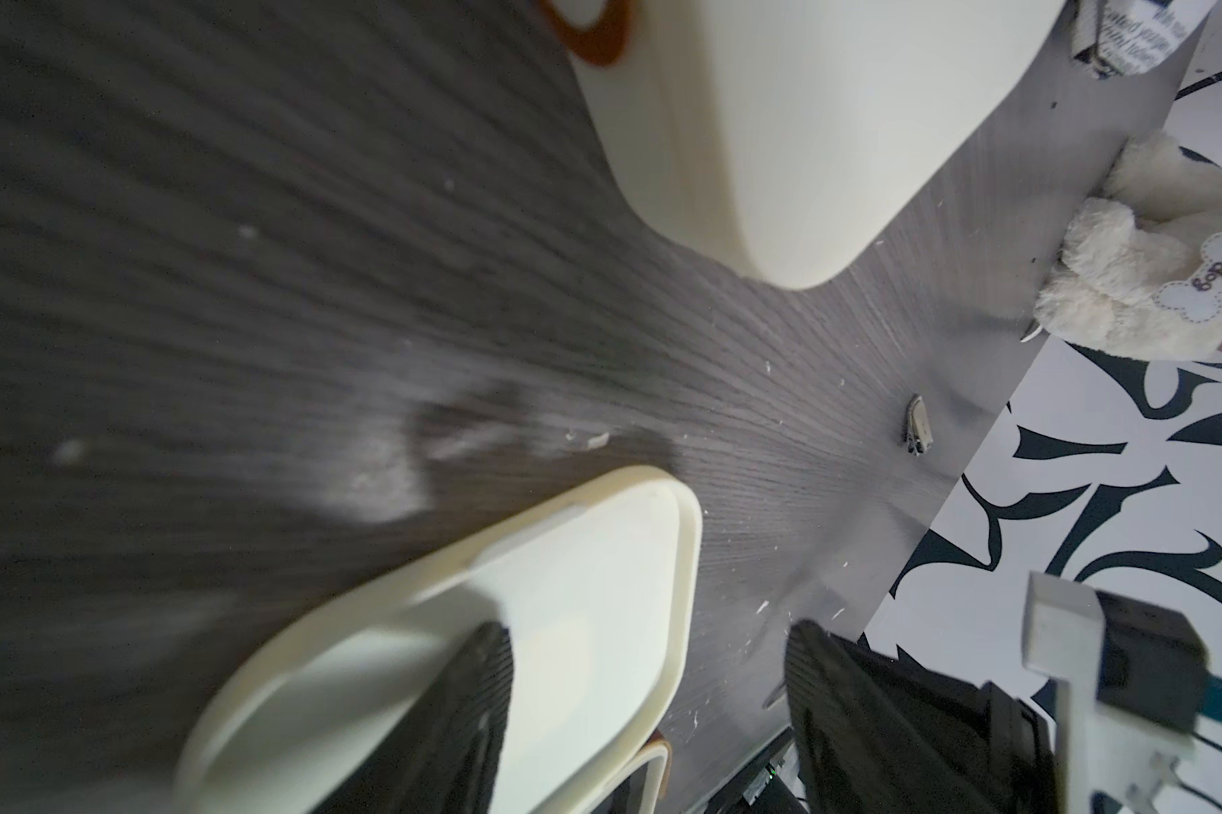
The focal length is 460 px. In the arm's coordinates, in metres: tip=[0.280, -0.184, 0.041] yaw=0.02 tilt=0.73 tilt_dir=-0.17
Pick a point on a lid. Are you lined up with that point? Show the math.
Lid: at (580, 572)
Going straight down, the gripper lands at: (583, 583)
Gap right in the image ≈ 0.000 m
Gap up in the image ≈ 0.004 m
Image right, in the arm's axes = (cos(yaw), sin(yaw)) = (cos(0.02), sin(0.02)) = (1.000, 0.020)
Image up, in the arm's axes = (-sin(yaw), cos(yaw)) = (-0.020, 1.000)
Move = gap right * image right + gap up * image up = 0.000 * (1.000, 0.020) + 0.004 * (-0.020, 1.000) = (0.000, 0.004) m
Target = tip + move = (0.280, -0.184) + (0.000, 0.004) = (0.280, -0.180) m
Length of the move = sqrt(0.000^2 + 0.004^2) = 0.004 m
Lined up (within 0.02 m)? 0.004 < 0.02, so yes
